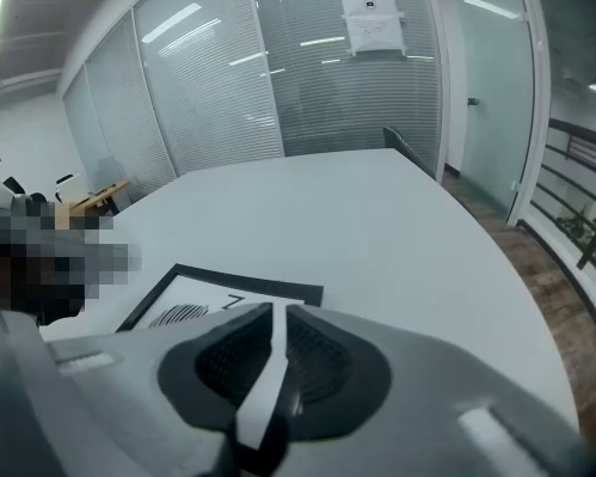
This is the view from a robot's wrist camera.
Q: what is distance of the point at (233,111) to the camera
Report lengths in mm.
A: ~1024 mm.
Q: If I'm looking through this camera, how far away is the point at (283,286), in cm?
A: ~18.2 cm.
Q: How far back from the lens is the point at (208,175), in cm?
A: ~68.0 cm.
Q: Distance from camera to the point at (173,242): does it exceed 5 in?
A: Yes.
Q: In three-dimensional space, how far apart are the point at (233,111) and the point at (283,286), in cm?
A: ~132.2 cm.
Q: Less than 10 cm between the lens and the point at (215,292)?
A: No.
